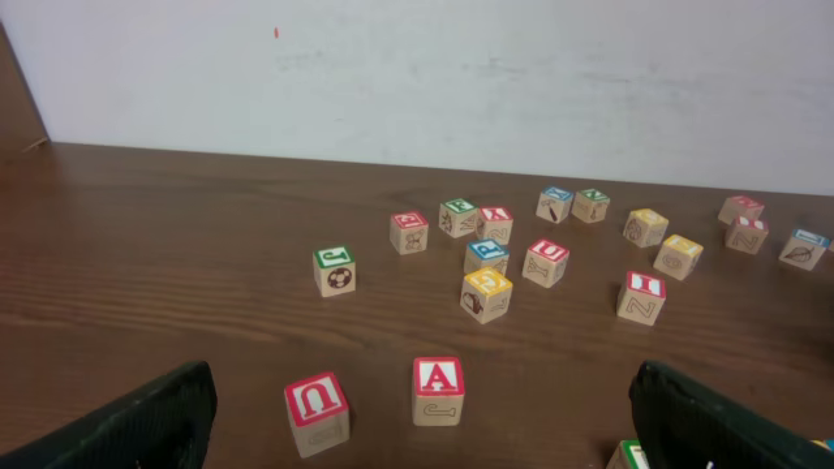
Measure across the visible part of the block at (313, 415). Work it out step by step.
Physical span ~ 3.1 cm
Opposite edges: (291, 423), (347, 404)
Apparent span = sqrt((347 - 291)**2 + (423 - 404)**2) = 59 px
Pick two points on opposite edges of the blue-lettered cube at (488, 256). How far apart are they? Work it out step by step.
Physical span ~ 3.9 cm
Opposite edges: (465, 256), (508, 257)
Apparent span = sqrt((508 - 465)**2 + (257 - 256)**2) = 43 px
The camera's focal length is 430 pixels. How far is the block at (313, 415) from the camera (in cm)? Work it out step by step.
Distance = focal length * physical span / apparent span = 430 * 3.1 / 59 = 22.6 cm
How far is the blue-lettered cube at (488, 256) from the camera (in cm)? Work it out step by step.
Distance = focal length * physical span / apparent span = 430 * 3.9 / 43 = 39.0 cm
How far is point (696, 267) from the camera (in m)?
0.439
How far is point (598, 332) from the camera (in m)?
0.349
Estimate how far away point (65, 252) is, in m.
0.396
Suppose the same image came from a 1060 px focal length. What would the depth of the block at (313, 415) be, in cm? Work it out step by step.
Distance = focal length * physical span / apparent span = 1060 * 3.1 / 59 = 55.7 cm
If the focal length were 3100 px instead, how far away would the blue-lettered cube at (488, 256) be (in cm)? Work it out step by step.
Distance = focal length * physical span / apparent span = 3100 * 3.9 / 43 = 281.2 cm
